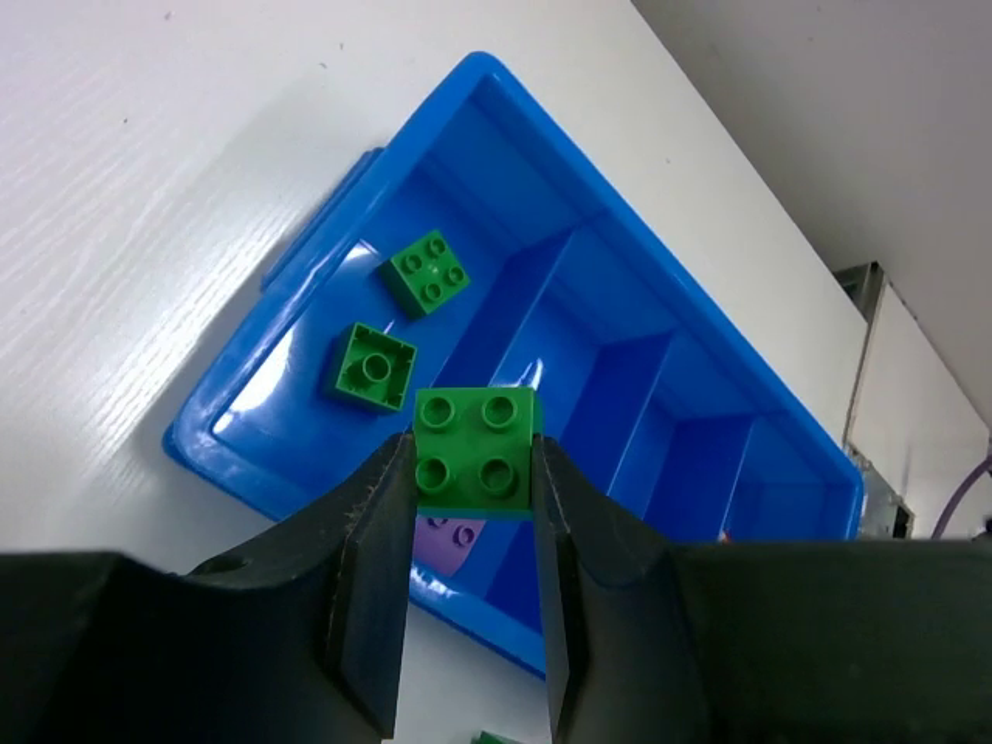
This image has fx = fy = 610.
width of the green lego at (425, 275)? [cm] 3.4 cm.
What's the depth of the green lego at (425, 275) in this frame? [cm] 28.7 cm.
